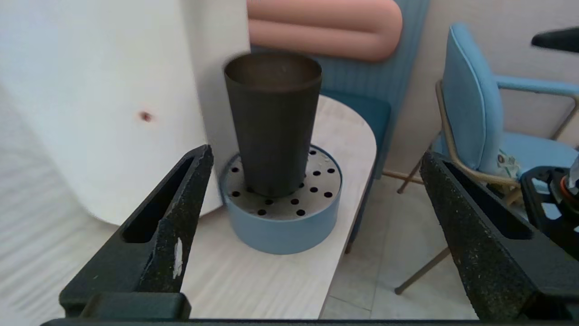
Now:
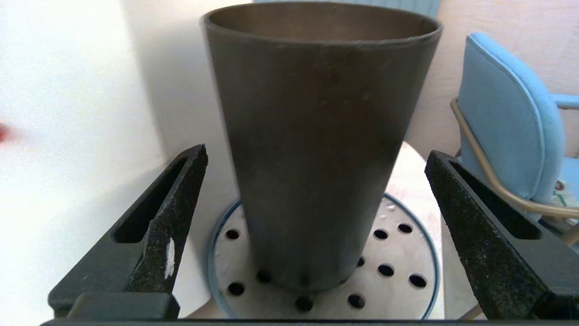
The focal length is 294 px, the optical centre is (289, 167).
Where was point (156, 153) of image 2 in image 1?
[195, 121]
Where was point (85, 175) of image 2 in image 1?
[164, 130]
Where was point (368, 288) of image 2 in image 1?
[302, 196]
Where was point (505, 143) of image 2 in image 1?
[462, 123]
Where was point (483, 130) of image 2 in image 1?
[452, 111]
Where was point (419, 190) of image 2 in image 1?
[364, 153]
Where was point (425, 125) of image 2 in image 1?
[416, 103]
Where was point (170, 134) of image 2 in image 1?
[202, 112]
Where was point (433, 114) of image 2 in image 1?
[424, 93]
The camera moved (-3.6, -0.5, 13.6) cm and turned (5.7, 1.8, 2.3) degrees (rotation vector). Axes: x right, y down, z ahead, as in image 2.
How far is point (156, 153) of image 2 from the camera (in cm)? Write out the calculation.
In image 1: (195, 121)
Lens distortion: small
Without the rotation = (195, 121) rotated by (-5.7, -1.8, -2.3) degrees = (185, 154)
Shift in x = 185 - 156 = 29 px
Pixels from centre = 185 - 289 = -104 px
Depth = (focal length * move right - pixels from centre * move ahead) / shift = (294 * (-3.6) - (-104) * 13.6) / 29 = (-1058.4 - (-1414.4)) / 29 = 356 / 29 = 12.3 cm
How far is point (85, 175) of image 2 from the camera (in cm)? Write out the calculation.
In image 1: (164, 130)
Lens distortion: small
Without the rotation = (164, 130) rotated by (-5.7, -1.8, -2.3) degrees = (153, 164)
Shift in x = 153 - 85 = 68 px
Pixels from centre = 153 - 289 = -136 px
Depth = (focal length * move right - pixels from centre * move ahead) / shift = (294 * (-3.6) - (-136) * 13.6) / 68 = (-1058.4 - (-1849.6)) / 68 = 791.2 / 68 = 11.6 cm
